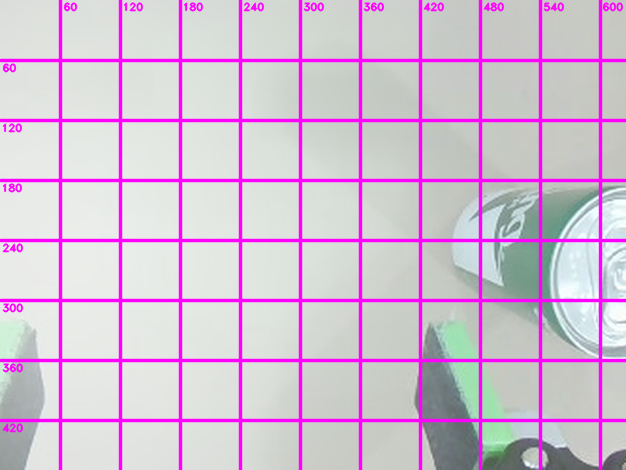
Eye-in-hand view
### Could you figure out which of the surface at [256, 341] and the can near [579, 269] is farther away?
surface at [256, 341]

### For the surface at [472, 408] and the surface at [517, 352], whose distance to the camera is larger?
surface at [517, 352]

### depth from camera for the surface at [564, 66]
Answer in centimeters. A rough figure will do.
32

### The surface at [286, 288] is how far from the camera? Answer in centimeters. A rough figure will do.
32

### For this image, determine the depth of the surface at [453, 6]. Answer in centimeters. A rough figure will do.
32

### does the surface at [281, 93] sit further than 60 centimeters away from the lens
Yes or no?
no

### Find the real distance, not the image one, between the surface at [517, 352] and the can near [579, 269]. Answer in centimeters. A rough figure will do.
15

